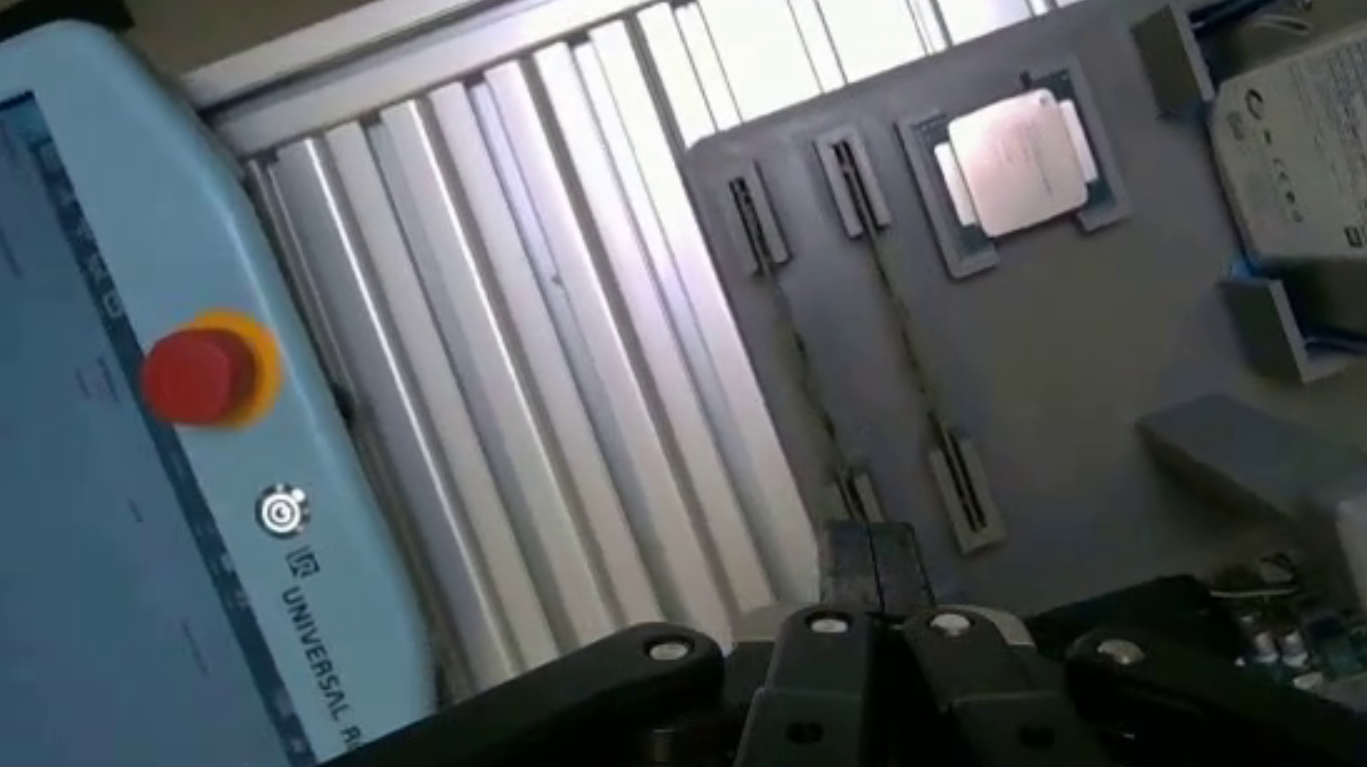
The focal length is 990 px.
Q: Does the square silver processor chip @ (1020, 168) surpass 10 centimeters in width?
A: no
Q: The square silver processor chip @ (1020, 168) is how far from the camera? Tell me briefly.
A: The camera is separated from the square silver processor chip @ (1020, 168) by 32.8 centimeters.
